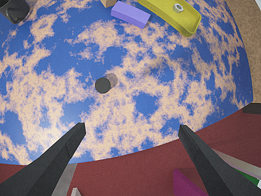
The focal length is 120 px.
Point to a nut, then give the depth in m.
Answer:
(176,9), 0.309 m

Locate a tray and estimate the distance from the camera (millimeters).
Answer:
[183,17], 329 millimeters

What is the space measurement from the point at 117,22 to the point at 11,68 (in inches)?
13.06

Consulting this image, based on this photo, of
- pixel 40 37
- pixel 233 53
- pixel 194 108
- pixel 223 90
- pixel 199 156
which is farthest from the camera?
pixel 233 53

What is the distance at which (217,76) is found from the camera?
0.36 m

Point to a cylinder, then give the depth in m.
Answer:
[102,85], 0.251 m

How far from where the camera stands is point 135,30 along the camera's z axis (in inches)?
11.65

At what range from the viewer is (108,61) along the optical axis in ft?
0.93

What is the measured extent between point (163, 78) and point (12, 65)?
0.43 meters

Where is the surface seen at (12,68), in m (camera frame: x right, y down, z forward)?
(-0.332, -0.082, 0.222)

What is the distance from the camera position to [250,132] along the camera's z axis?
150.7 centimetres

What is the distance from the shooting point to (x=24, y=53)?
0.756 ft

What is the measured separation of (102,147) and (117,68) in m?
0.20

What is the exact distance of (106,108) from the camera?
281mm

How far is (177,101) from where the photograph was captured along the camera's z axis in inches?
12.62

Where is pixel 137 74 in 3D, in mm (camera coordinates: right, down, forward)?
(18, -59, 297)

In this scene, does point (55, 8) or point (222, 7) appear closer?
point (55, 8)

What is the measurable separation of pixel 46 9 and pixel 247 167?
1.50 metres

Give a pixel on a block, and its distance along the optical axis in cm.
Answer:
(130, 14), 26.5 cm

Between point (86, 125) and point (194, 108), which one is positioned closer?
point (86, 125)

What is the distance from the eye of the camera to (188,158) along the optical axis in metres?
1.14
